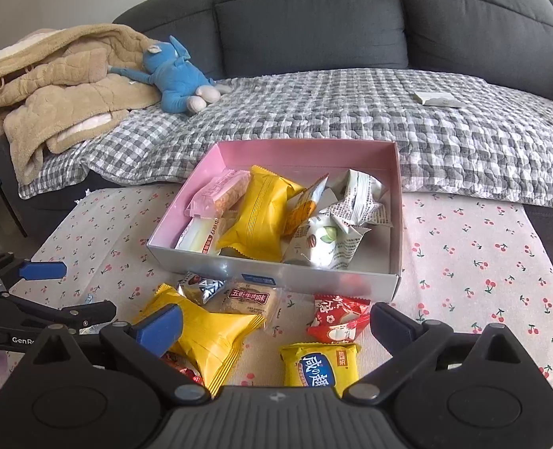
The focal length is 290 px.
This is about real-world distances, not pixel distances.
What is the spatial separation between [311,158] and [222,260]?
0.201 metres

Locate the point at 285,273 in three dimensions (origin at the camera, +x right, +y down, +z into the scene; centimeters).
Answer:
(0.8, 4.3, 25.4)

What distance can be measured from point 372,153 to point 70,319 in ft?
1.220

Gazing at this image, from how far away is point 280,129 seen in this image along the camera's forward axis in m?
0.443

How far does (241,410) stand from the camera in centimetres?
4.9

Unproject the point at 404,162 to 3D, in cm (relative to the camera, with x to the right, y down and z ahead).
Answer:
(17.0, -8.4, 36.3)

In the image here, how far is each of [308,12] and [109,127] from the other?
644 mm

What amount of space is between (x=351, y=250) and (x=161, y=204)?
321 millimetres

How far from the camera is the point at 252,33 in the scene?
756 millimetres

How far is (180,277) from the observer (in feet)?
1.051

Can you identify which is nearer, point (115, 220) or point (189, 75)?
point (115, 220)

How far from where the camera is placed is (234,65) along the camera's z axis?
2.698 feet

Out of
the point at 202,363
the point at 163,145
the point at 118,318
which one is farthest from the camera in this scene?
the point at 163,145

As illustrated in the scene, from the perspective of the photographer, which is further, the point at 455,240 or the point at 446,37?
the point at 446,37

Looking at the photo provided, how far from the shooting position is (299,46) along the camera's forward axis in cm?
73.7

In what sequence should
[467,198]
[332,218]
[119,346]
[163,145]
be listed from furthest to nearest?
[163,145] > [467,198] > [332,218] > [119,346]

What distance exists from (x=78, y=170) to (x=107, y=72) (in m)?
0.450

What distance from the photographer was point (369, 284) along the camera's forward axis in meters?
0.233

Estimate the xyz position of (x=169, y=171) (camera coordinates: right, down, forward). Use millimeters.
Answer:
(-177, -90, 464)

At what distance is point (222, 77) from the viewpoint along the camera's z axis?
34.04 inches

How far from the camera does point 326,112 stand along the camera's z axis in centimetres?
44.9

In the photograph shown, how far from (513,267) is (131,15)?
1.383m
